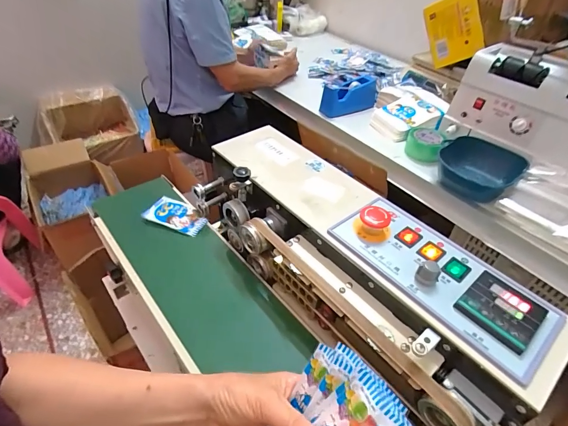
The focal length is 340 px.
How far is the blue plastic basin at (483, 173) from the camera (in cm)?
89.7
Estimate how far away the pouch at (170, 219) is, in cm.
59.5
